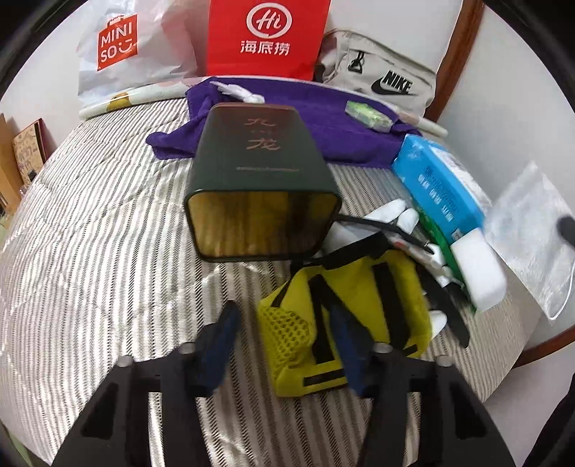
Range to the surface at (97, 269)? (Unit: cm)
11.8 centimetres
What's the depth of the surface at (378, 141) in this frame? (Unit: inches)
8.6 inches
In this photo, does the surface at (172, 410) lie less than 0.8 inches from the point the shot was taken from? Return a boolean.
false
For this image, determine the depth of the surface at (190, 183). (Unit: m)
0.095 metres
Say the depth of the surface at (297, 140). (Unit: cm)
12.5 centimetres
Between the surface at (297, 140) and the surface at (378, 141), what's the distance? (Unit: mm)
148 millimetres
